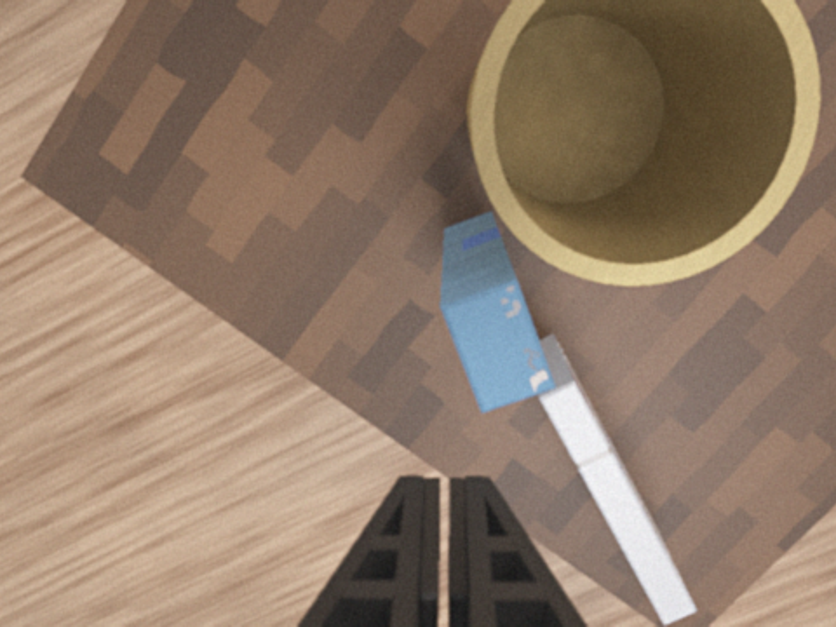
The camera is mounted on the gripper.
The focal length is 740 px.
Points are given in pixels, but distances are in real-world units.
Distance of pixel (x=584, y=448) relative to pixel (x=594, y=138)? 9 cm
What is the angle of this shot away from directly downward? 16 degrees
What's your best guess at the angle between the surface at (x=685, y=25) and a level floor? 89 degrees
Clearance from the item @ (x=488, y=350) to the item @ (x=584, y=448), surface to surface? 2 cm
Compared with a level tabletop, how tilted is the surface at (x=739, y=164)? 89 degrees
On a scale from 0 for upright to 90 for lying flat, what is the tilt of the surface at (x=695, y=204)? 1 degree
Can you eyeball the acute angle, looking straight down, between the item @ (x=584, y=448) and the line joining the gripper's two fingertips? 61 degrees
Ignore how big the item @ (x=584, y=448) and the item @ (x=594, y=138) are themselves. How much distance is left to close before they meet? 4 cm
